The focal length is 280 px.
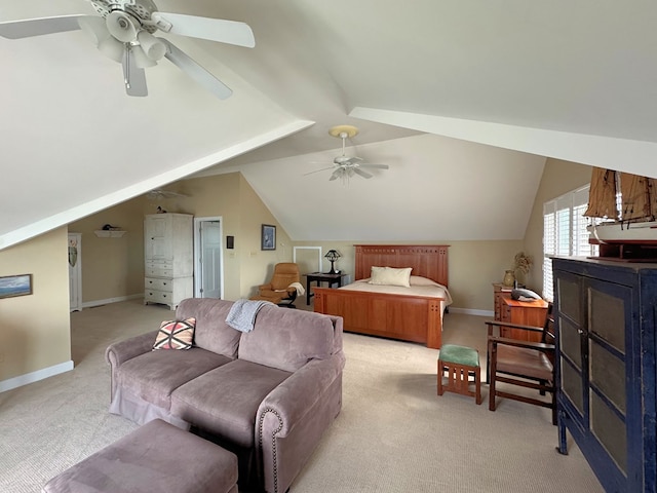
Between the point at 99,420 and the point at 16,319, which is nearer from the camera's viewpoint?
the point at 99,420

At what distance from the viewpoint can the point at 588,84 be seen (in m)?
1.04

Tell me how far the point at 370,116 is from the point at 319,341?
199 centimetres

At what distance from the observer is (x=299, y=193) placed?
5.62 metres

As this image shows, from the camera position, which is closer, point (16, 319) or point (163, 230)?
point (16, 319)

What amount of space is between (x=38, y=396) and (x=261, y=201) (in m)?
4.52

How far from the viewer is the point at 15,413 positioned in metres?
2.34

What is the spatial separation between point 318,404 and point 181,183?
236 inches

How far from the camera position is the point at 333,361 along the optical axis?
2062 millimetres

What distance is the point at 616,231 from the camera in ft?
4.64

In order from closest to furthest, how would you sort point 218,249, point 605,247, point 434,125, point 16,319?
point 605,247 → point 434,125 → point 16,319 → point 218,249

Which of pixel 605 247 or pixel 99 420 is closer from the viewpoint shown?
pixel 605 247

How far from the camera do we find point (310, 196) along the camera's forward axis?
220 inches

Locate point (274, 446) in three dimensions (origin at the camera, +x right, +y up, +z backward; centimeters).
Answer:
(-30, -110, -152)

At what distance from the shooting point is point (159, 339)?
248 centimetres

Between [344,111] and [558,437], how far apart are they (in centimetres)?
313

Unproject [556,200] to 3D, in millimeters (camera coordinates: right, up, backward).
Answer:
(2751, 550, -3320)

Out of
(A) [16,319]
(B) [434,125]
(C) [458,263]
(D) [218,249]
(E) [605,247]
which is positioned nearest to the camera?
(E) [605,247]

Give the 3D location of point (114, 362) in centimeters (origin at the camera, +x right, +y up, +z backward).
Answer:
(-174, -94, -224)

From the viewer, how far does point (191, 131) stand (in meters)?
2.39

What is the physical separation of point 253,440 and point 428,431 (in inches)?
52.9

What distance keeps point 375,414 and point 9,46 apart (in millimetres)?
3218

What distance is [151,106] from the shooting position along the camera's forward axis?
1.96 m
